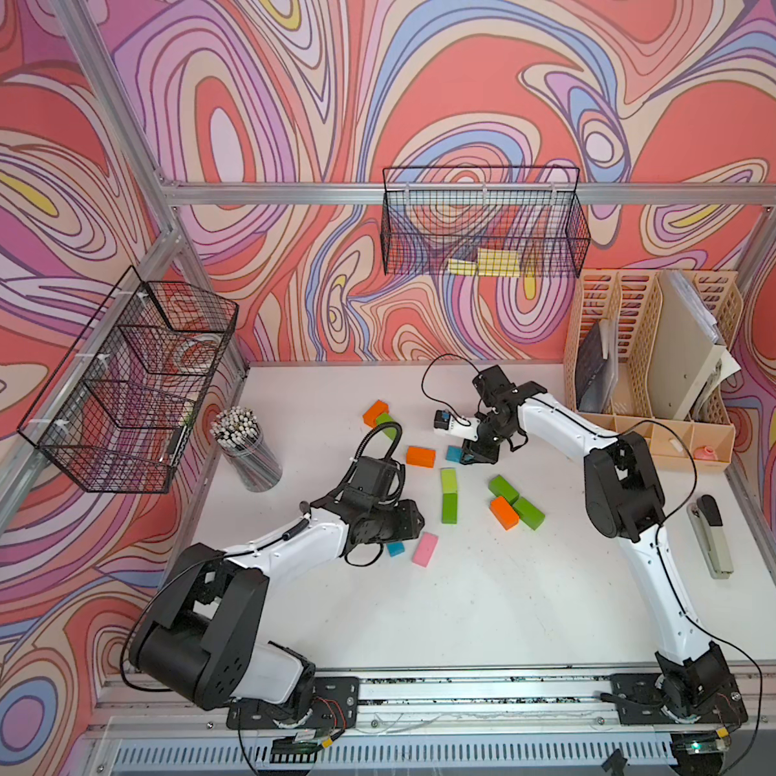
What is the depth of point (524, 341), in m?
1.224
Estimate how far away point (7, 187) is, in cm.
60.6
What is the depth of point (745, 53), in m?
0.769
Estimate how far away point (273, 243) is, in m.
1.012
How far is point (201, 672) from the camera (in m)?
0.425
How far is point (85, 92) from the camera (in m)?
0.744
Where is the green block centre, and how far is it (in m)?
(449, 503), 0.973 m
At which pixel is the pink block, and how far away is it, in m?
(426, 544), 0.921 m
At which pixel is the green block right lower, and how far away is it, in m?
(531, 516), 0.940 m
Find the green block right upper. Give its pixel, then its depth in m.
(499, 485), 0.988 m
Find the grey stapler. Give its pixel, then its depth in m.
(705, 515), 0.913 m
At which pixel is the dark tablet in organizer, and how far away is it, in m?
(596, 381), 1.063 m
